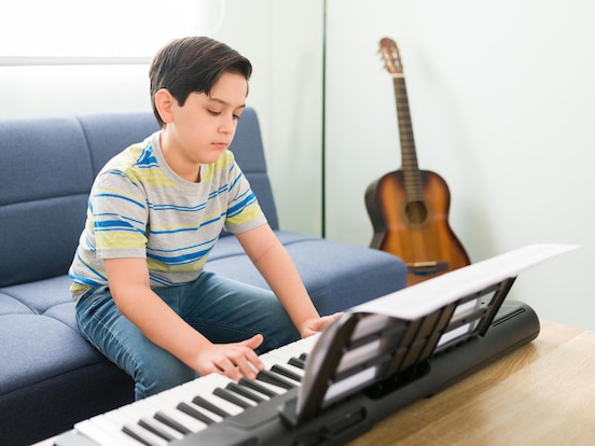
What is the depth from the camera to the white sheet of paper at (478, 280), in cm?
97.1
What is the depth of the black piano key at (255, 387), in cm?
114.7
